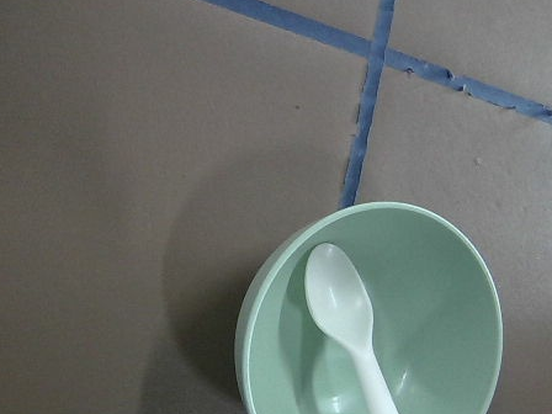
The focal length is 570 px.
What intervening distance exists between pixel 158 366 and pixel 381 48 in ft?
0.674

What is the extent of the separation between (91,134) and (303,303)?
0.134m

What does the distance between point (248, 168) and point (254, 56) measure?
56 mm

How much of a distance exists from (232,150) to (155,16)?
0.073m

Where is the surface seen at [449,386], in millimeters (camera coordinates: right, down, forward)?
(88, 91, 294)

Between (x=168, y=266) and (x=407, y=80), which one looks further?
(x=407, y=80)

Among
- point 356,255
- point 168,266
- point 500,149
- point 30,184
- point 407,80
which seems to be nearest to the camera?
point 30,184

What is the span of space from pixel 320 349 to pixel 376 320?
1.35 inches

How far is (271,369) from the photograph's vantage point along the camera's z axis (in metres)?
0.283

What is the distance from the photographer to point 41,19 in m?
0.253

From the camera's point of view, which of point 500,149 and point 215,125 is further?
point 500,149

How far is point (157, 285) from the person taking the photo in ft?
0.893

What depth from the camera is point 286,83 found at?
0.981 ft

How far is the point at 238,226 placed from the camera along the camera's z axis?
0.947ft

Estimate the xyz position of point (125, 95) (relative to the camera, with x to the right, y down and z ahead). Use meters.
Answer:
(-0.071, -0.052, 0.267)

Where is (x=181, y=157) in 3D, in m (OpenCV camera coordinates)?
(-0.046, -0.024, 0.277)

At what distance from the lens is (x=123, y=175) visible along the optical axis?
0.874ft

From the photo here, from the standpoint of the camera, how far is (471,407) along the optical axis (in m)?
0.285

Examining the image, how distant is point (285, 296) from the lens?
29.2 cm

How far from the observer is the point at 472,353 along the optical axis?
290 mm

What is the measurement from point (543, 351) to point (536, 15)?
20.7cm

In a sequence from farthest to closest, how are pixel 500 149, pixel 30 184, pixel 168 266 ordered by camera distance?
pixel 500 149
pixel 168 266
pixel 30 184

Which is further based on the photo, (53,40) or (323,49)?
(323,49)
